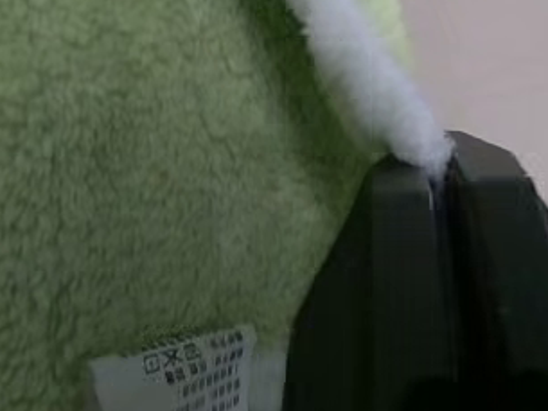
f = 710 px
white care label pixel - <171, 404>
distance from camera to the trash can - No trash can visible.
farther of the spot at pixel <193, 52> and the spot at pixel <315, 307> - The spot at pixel <193, 52>.
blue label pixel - Not in this picture.
